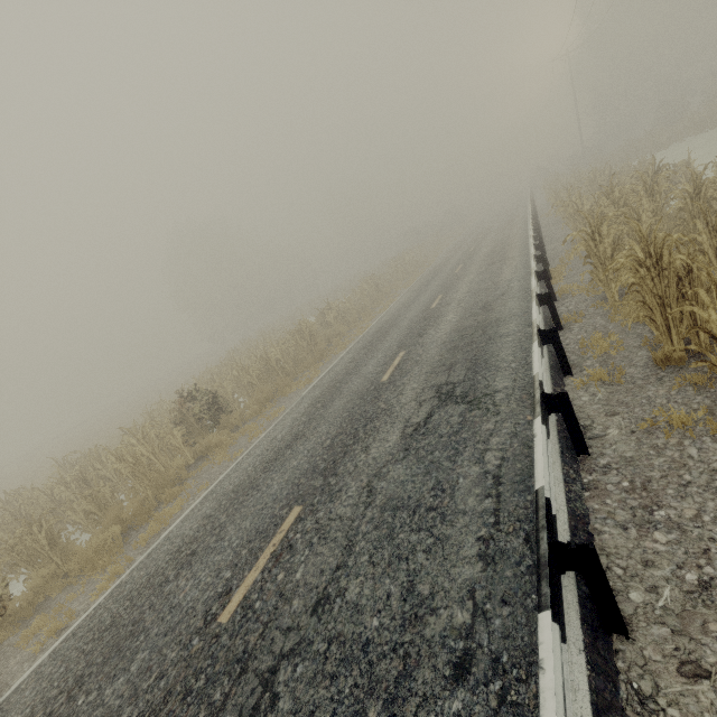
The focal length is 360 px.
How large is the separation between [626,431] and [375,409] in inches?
172

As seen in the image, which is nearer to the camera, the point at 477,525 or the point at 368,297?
the point at 477,525

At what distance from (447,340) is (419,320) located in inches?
134

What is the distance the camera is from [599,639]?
258 cm

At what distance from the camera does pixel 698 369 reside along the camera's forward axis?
15.3ft

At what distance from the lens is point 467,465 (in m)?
4.74

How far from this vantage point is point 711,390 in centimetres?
426

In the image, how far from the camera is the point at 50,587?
763 centimetres

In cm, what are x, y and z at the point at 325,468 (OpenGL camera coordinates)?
(-58, -194, -631)

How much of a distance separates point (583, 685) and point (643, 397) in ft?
11.9

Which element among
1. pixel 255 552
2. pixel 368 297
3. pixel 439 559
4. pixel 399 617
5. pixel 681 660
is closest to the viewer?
pixel 681 660

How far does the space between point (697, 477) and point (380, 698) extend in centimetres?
345

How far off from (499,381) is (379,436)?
2358mm

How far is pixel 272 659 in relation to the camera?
136 inches

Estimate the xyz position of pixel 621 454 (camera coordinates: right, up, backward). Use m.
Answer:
(2.95, -1.08, -4.03)

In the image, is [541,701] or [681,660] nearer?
[541,701]

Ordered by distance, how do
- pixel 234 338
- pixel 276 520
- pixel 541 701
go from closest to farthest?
pixel 541 701 → pixel 276 520 → pixel 234 338

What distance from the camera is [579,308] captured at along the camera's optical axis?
8102 millimetres

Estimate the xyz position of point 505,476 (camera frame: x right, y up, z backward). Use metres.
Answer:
(1.76, -1.41, -4.29)

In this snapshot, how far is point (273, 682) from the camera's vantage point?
323cm

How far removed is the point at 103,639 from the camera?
5.02 metres

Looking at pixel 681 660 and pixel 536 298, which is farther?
pixel 536 298
